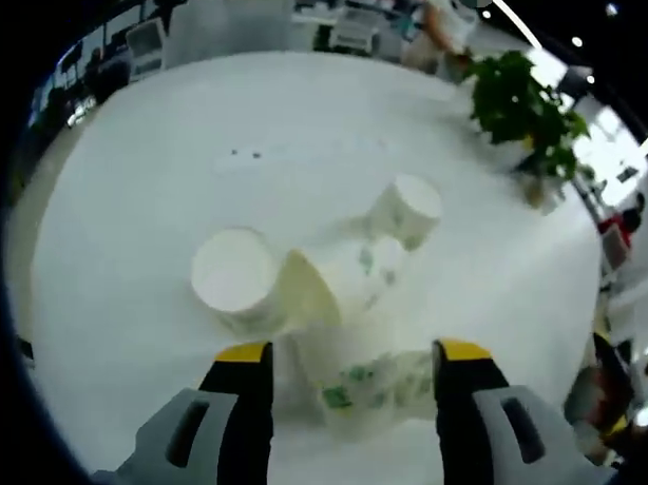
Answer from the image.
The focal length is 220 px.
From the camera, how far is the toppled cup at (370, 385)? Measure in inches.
Close to 4.6 in.
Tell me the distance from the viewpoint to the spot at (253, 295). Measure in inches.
It's roughly 4.5 in from the lens.
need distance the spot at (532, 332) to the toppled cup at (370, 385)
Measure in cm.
Approximately 31.2 cm.
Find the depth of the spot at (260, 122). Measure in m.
I'd say 0.317 m.
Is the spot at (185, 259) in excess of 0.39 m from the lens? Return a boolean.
False
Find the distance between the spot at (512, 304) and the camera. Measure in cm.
About 23.3 cm from the camera.
